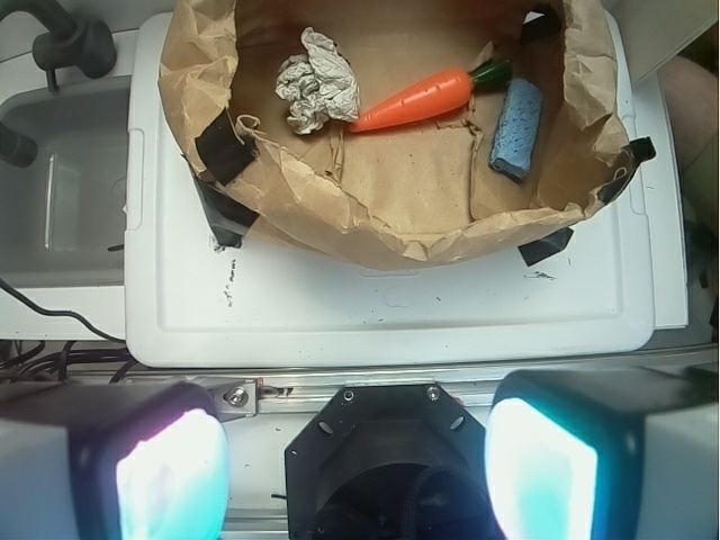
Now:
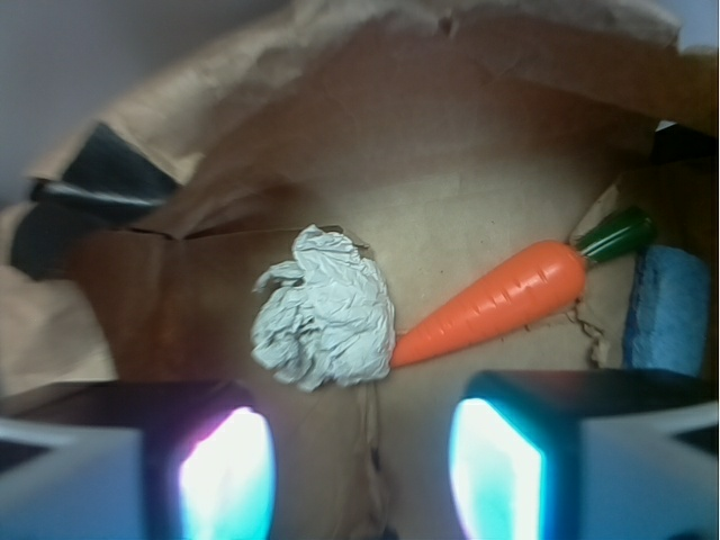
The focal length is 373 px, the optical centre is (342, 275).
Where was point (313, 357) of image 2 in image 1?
[313, 100]
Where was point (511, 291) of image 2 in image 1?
[429, 90]
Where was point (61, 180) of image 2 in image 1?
out of view
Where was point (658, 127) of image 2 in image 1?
[525, 20]
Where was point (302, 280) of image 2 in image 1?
[312, 59]
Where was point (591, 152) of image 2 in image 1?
[485, 33]
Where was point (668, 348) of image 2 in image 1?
[515, 133]
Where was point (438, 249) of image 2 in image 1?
[391, 75]
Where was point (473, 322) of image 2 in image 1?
[405, 105]
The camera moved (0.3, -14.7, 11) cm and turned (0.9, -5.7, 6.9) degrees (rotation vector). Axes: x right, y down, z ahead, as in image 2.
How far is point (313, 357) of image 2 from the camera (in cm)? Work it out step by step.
Match in image 1: (313, 100)
Lens distortion: small
Corrected for the turn = (313, 100) rotated by (-0.9, 5.7, -6.9) degrees = (330, 110)
Shift in y = 110 − 357 = -247 px
Pixels from centre = 110 − 275 = -165 px
Depth = (focal length × move down − pixels from centre × move ahead) / shift = (373 × (-14.7) − (-165) × 11) / (-247) = (-5483.1 − (-1815)) / (-247) = -3668.1 / (-247) = 14.9 cm
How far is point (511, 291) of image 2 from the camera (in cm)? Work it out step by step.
Match in image 1: (429, 90)
Lens distortion: small
Corrected for the turn = (429, 90) rotated by (-0.9, 5.7, -6.9) degrees = (445, 81)
Shift in y = 81 − 291 = -210 px
Pixels from centre = 81 − 275 = -194 px
Depth = (focal length × move down − pixels from centre × move ahead) / shift = (373 × (-14.7) − (-194) × 11) / (-210) = (-5483.1 − (-2134)) / (-210) = -3349.1 / (-210) = 15.9 cm
